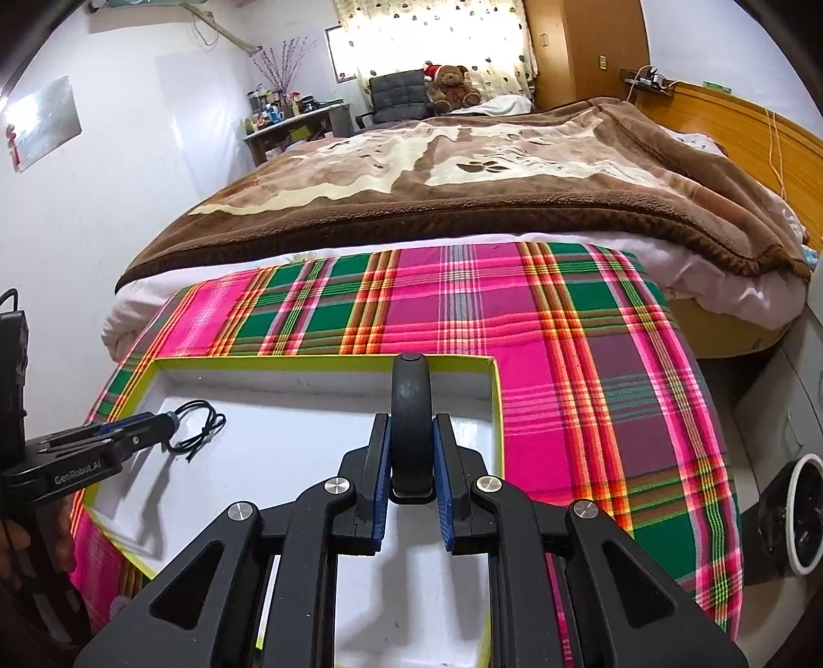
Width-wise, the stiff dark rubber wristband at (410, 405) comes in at 1.5 centimeters.
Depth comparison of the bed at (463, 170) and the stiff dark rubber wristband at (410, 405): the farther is the bed.
